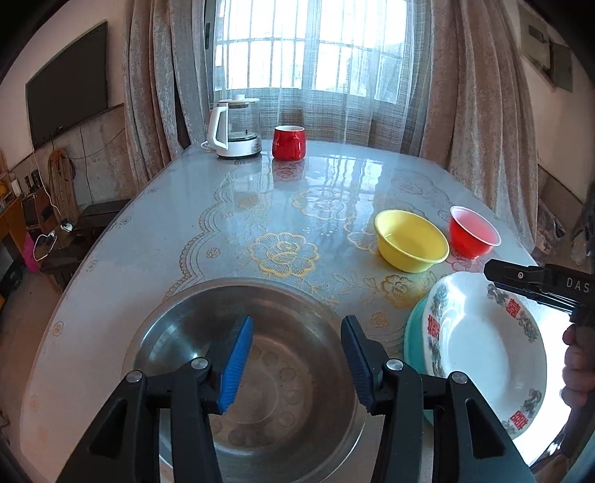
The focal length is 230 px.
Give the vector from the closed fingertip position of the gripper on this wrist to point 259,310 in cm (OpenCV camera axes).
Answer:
(-3.2, 0.9, 6.5)

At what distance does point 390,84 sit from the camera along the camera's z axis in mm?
785

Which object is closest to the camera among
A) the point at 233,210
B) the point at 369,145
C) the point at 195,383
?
the point at 195,383

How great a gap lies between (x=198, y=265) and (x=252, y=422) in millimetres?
200

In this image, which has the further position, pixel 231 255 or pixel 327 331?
pixel 231 255

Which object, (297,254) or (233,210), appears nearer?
(297,254)

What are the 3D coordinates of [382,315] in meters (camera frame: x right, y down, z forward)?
(0.097, 0.062, 0.237)

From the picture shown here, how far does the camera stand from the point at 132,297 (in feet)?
0.747

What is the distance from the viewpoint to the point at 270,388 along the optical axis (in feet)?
0.569

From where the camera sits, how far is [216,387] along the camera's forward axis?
66 millimetres

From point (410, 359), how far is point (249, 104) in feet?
2.107

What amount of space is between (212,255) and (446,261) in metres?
0.357

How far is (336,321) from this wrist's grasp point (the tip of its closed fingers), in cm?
5.0

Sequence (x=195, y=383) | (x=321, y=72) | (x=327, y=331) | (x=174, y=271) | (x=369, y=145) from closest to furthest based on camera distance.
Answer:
(x=195, y=383) → (x=327, y=331) → (x=174, y=271) → (x=321, y=72) → (x=369, y=145)

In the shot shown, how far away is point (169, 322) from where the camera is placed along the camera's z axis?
6.45 inches

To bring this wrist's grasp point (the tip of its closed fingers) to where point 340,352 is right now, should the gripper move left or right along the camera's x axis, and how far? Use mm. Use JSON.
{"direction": "right", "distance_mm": 33}

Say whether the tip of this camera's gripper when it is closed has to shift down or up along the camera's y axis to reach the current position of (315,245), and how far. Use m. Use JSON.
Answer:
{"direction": "up", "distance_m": 0.055}

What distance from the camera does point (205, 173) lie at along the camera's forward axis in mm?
499

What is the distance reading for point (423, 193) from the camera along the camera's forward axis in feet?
1.626

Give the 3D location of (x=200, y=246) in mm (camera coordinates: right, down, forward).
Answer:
(-134, -18, 303)

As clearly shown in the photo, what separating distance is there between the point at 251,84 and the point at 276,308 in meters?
1.076

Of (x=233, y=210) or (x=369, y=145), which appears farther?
(x=369, y=145)

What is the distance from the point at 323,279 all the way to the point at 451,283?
0.151 meters

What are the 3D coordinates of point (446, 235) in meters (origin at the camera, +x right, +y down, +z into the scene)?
(0.288, -0.046, 0.367)

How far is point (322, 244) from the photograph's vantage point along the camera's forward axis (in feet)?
1.052

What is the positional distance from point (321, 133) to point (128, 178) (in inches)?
45.65

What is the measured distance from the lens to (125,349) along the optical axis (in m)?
0.178
